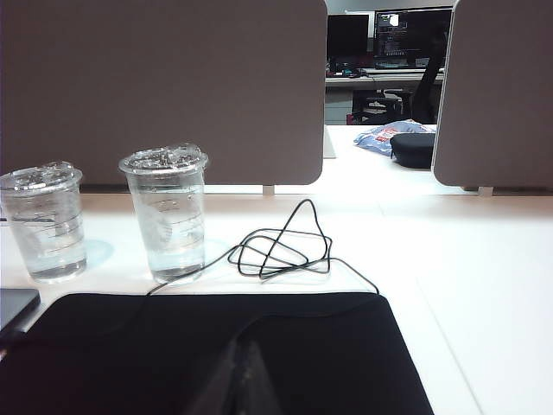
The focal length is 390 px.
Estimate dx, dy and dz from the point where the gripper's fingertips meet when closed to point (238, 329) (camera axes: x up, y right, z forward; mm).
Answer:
(-82, -32, 284)

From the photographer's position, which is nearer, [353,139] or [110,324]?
[110,324]

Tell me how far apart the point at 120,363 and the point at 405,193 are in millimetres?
581

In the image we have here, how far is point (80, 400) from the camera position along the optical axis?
0.303 meters

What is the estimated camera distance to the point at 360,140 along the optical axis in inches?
44.32

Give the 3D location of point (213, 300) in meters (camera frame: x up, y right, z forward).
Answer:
(-0.102, -0.073, 0.425)

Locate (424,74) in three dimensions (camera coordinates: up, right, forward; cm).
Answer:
(103.1, 112.4, 309.8)

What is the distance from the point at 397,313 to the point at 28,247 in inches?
16.46

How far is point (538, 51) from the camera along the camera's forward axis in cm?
62.1

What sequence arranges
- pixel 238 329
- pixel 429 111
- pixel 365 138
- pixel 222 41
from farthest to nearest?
pixel 429 111 → pixel 365 138 → pixel 222 41 → pixel 238 329

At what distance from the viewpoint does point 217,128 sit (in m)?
0.698

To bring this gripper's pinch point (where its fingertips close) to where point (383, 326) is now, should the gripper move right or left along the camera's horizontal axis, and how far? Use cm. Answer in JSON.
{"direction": "right", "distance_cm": 10.8}

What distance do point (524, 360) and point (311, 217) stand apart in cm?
36.3

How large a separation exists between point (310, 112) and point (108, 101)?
35.3 centimetres

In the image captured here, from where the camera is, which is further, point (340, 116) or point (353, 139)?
point (340, 116)

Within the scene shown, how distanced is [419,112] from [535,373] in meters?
3.071

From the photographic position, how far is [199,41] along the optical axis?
0.638 m

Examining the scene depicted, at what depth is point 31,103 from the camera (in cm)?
69.6

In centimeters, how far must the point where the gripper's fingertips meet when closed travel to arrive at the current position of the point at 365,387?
25.4

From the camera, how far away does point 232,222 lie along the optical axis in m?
0.631

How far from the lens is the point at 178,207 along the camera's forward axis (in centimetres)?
42.6

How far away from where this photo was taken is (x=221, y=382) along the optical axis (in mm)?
82

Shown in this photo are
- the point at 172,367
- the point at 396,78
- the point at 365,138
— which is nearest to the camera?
the point at 172,367

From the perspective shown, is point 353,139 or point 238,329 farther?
point 353,139

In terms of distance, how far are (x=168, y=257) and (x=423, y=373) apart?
28.8 cm

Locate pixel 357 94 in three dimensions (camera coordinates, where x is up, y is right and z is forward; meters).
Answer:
(1.053, 0.716, 3.717)

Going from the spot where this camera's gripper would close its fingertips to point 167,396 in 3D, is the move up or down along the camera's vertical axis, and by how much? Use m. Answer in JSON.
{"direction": "down", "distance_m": 0.111}
